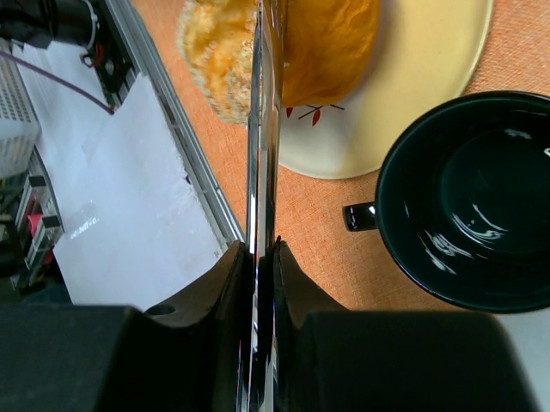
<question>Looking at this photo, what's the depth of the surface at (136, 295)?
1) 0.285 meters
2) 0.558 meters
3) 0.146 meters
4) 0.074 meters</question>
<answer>2</answer>
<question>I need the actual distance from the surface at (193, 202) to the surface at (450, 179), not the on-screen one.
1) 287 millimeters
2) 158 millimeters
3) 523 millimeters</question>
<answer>1</answer>
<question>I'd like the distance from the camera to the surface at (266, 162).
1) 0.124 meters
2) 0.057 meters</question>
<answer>1</answer>
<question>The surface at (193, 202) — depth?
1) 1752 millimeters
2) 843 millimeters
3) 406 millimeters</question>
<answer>3</answer>
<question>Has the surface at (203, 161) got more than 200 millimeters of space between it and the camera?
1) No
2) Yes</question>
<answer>2</answer>
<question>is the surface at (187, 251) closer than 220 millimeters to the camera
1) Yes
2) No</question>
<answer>2</answer>
